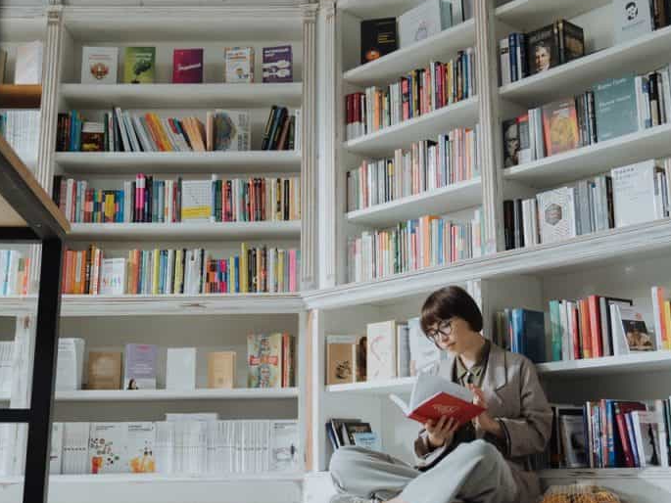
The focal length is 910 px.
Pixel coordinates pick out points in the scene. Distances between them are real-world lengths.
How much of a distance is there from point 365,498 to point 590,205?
1.43m

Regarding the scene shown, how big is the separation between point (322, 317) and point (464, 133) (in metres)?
1.11

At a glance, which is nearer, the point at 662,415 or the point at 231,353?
the point at 662,415

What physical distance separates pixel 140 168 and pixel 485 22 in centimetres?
201

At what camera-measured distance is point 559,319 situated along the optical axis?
11.3 ft

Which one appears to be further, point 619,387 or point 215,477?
point 215,477

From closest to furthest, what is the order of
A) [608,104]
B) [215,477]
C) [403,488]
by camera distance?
[403,488] → [608,104] → [215,477]

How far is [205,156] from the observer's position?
4.64m

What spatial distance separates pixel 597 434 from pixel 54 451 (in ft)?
8.24

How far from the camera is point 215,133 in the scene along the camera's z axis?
4798mm

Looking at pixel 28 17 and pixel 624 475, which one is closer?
pixel 624 475

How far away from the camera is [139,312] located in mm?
4471

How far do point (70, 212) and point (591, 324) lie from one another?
2670mm

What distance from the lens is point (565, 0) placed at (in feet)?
12.6

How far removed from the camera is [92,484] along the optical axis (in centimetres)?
422

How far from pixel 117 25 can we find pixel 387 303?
6.78 feet

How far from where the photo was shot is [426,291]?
156 inches

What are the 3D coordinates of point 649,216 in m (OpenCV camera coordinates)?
(1.16, -0.13, 3.31)

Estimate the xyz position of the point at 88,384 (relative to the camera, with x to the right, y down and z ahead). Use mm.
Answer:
(-1221, 657, 4557)

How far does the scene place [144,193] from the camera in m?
4.67

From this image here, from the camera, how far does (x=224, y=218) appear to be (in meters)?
4.62

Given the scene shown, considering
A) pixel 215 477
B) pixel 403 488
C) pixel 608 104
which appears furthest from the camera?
pixel 215 477

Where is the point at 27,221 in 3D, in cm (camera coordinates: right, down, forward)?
(-71, -7, 213)
